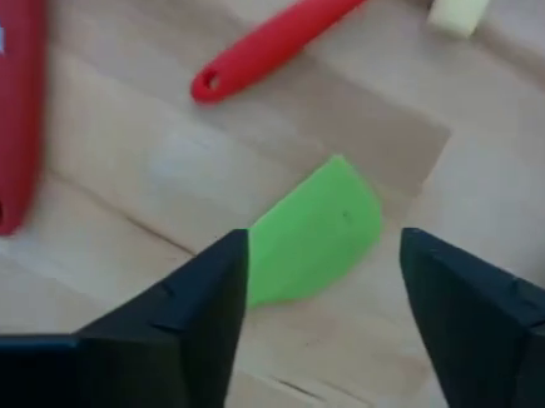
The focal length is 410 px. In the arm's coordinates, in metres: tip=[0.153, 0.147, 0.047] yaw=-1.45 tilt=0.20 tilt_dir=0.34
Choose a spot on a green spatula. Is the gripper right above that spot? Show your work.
Green spatula: pixel (313, 232)
Going straight down, the gripper lands at: (326, 200)
Offset right in the picture ≈ -0.006 m
Offset up in the picture ≈ -0.012 m
Picture right, in the arm's axes = (cos(yaw), sin(yaw)) = (cos(-1.45), sin(-1.45)) = (0.121, -0.993)
Picture up, in the arm's axes = (-sin(yaw), cos(yaw)) = (0.993, 0.121)
Move = offset right × picture right + offset up × picture up = -0.006 × (0.121, -0.993) + (-0.012) × (0.993, 0.121) = (-0.013, 0.005) m
Target = tip + move = (0.153, 0.147) + (-0.013, 0.005) = (0.140, 0.152) m
Length of the move = √((-0.013)² + 0.005²) = 0.014 m
Lined up (within 0.02 m)? 0.014 < 0.02, so yes
